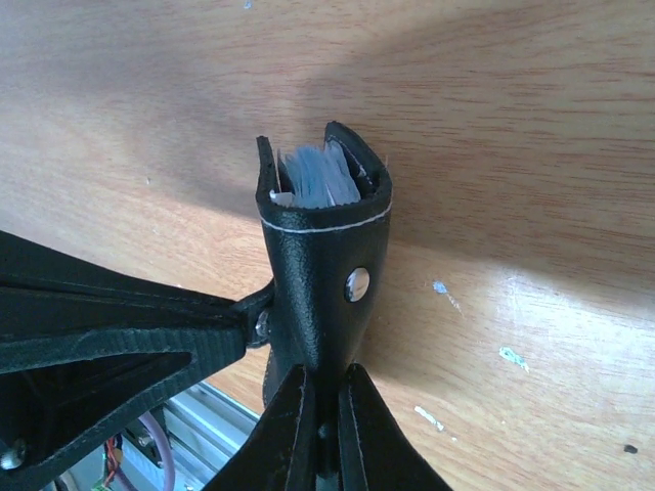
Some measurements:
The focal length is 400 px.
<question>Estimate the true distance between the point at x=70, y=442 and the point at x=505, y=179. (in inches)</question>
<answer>Approximately 5.4 inches.</answer>
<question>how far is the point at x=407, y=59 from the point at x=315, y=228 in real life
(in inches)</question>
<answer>Approximately 2.9 inches.</answer>
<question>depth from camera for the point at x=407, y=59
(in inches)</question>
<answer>Approximately 4.5 inches.</answer>
